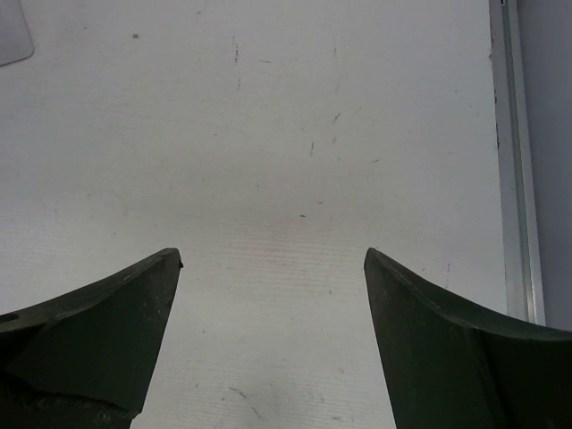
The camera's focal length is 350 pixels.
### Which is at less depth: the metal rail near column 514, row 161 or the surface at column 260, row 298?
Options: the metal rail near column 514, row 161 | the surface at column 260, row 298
the surface at column 260, row 298

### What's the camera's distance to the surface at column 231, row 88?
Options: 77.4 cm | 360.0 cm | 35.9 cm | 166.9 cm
35.9 cm

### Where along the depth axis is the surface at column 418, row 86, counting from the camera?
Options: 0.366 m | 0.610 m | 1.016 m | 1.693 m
0.366 m

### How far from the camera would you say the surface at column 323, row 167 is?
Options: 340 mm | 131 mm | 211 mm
340 mm

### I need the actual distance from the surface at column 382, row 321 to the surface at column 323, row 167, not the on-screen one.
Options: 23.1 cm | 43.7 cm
23.1 cm

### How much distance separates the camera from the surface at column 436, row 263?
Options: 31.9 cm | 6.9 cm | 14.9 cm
31.9 cm

